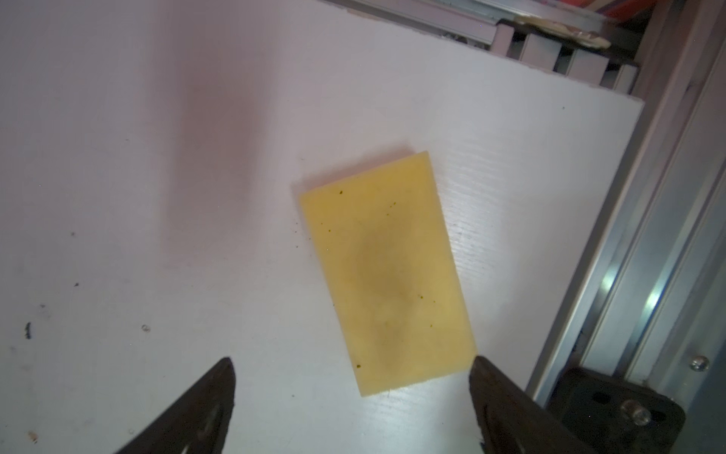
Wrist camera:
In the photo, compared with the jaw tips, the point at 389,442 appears lower.
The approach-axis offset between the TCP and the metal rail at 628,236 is 2.6 in.
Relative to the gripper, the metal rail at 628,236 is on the right.
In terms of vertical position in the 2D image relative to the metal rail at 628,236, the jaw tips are further down.
